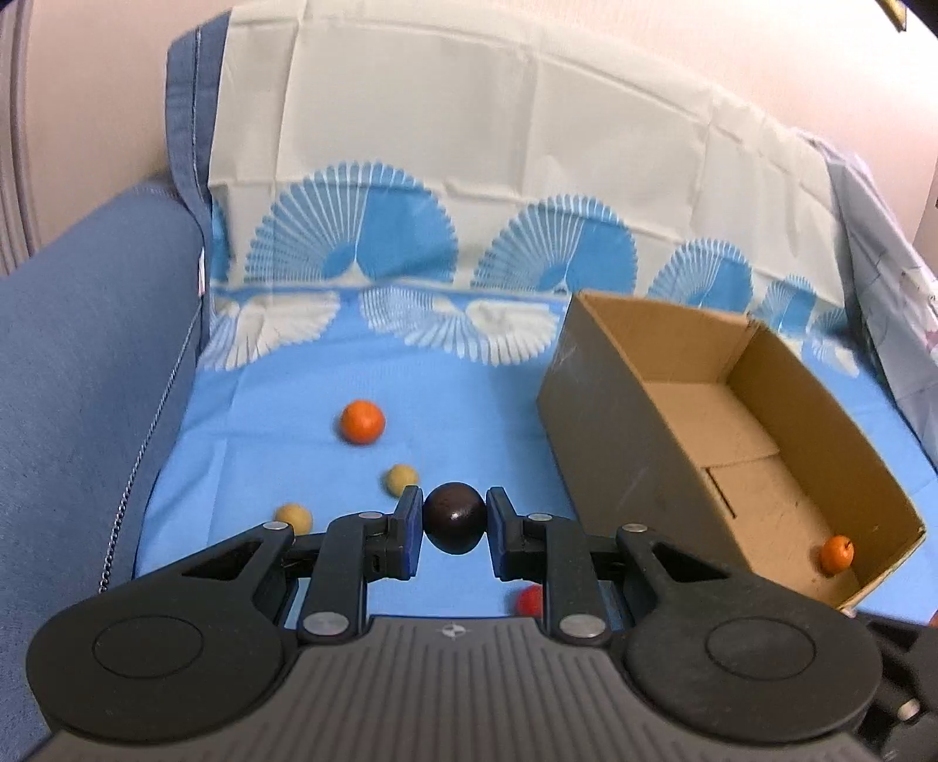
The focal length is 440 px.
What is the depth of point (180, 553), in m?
0.261
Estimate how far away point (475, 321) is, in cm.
55.7
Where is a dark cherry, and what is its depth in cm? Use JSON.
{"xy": [454, 509], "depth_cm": 13.6}
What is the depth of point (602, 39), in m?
0.449
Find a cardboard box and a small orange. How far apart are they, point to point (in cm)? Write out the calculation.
Cardboard box: at (704, 393), depth ≈ 48.3 cm
Small orange: at (363, 419), depth ≈ 36.8 cm
Gap in the image plane ≈ 39.0 cm
Depth gap = 48.3 - 36.8 = 11.5 cm
Distance = sqrt(gap in the image plane^2 + depth gap^2) = sqrt(39.0^2 + 11.5^2) = 40.7 cm
